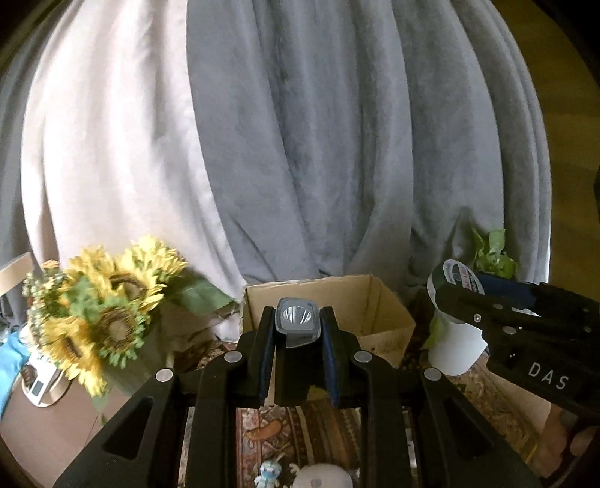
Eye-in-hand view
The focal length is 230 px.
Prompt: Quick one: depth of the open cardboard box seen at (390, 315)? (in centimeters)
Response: 34.2 centimeters.

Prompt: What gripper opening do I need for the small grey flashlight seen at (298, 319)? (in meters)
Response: 0.020 meters.

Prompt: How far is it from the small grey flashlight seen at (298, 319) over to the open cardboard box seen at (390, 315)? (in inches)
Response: 11.5 inches.

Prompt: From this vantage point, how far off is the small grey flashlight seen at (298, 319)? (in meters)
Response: 0.101 meters.

